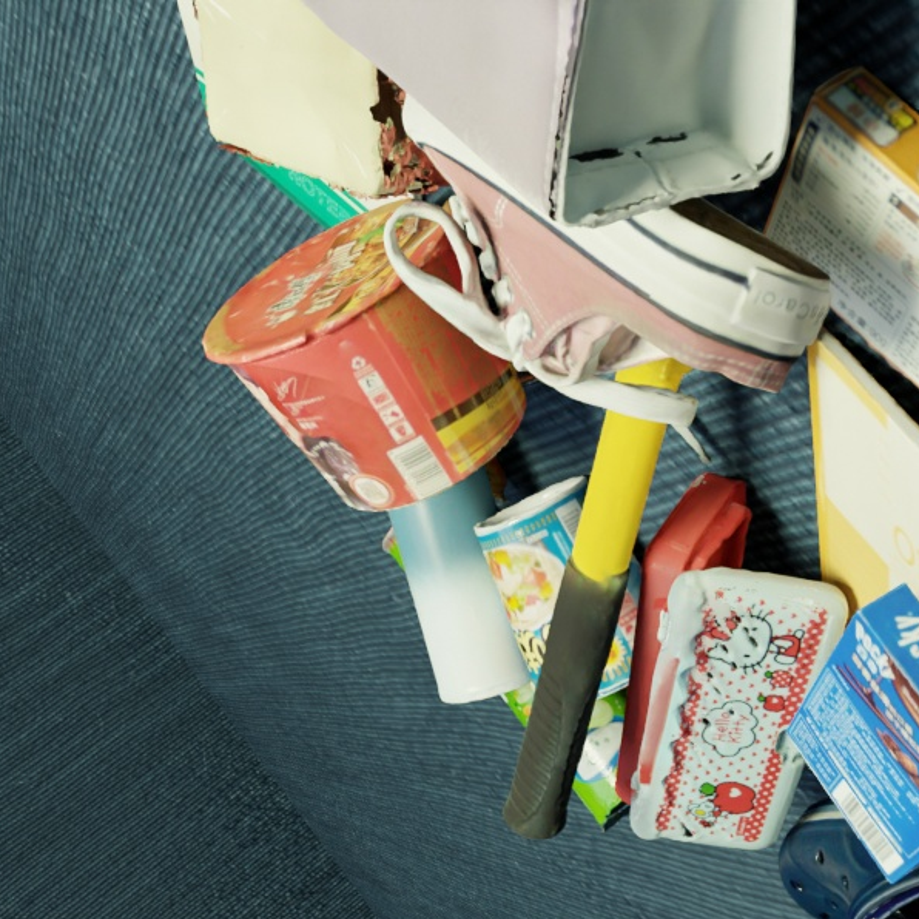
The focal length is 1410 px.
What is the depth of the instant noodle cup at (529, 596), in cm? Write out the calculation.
Edges: (535, 492), (610, 694)
Real size across the view: about 12.2 cm
Size in pixels = sqrt((610 - 535)^2 + (694 - 492)^2) = 215 px
Depth = focal length * real size / size in pixels = 1410 * 12.2 / 215 = 80.0 cm
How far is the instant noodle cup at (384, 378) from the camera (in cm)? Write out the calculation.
Edges: (301, 243), (437, 494)
Real size across the view: about 14.1 cm
Size in pixels = sqrt((437 - 301)^2 + (494 - 243)^2) = 285 px
Depth = focal length * real size / size in pixels = 1410 * 14.1 / 285 = 69.8 cm
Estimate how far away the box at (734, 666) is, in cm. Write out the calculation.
Edges: (751, 570), (670, 839)
Real size across the view: about 13.9 cm
Size in pixels = sqrt((751 - 670)^2 + (839 - 570)^2) = 281 px
Depth = focal length * real size / size in pixels = 1410 * 13.9 / 281 = 69.7 cm
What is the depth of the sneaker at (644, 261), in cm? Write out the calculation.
Edges: (407, 129), (830, 284)
Real size across the view: about 16.3 cm
Size in pixels = sqrt((830 - 407)^2 + (284 - 129)^2) = 451 px
Depth = focal length * real size / size in pixels = 1410 * 16.3 / 451 = 51.0 cm
